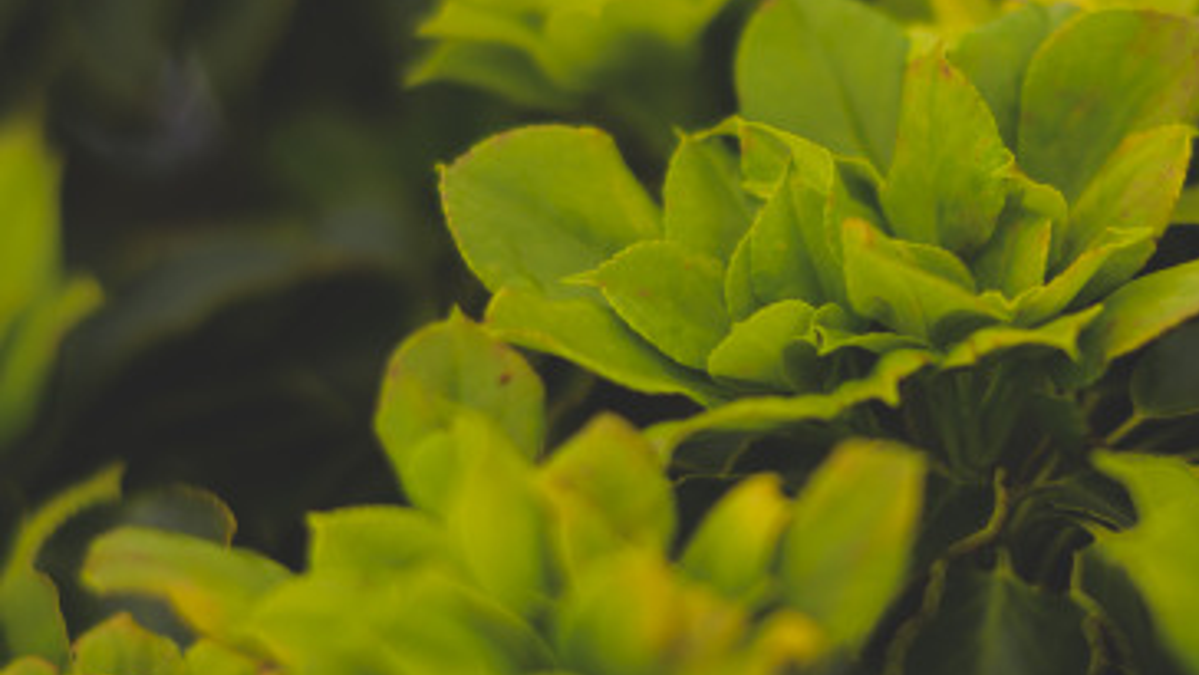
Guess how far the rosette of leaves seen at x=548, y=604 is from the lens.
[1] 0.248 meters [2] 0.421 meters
2
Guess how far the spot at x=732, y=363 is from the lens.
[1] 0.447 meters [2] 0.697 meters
1
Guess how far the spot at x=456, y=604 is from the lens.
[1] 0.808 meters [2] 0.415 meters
2
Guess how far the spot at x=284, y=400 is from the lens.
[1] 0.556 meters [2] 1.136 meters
1
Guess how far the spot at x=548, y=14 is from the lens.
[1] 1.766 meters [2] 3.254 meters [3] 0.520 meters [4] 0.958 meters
3
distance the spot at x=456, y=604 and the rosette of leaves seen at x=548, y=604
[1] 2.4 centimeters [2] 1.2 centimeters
2
